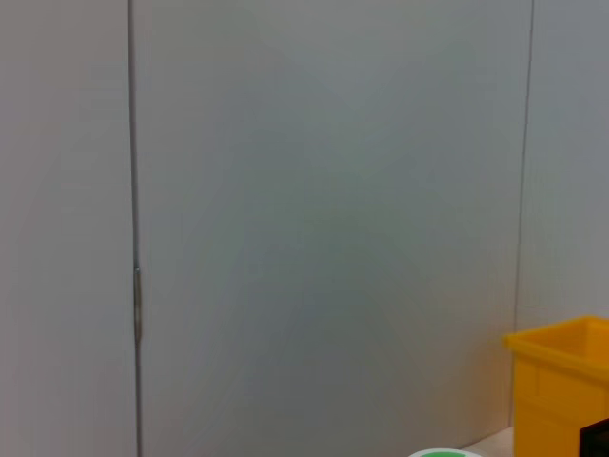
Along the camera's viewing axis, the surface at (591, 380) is 48 cm out.
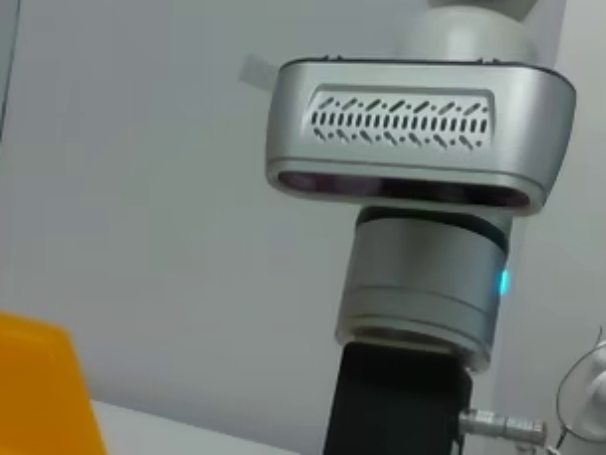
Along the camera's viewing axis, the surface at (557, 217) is 269 cm out.
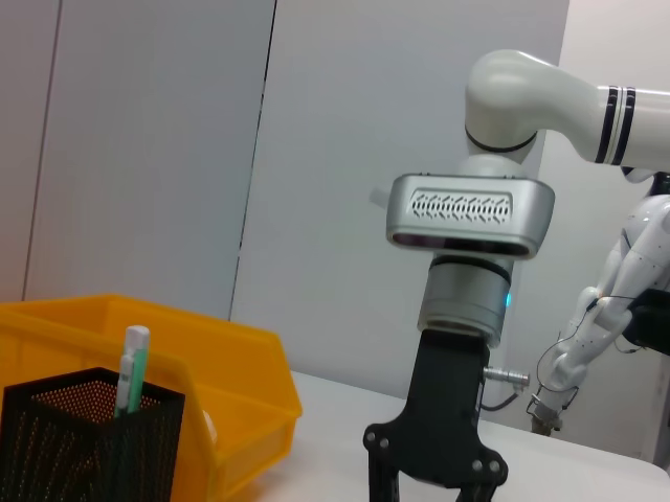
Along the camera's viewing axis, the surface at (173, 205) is 77 cm out.
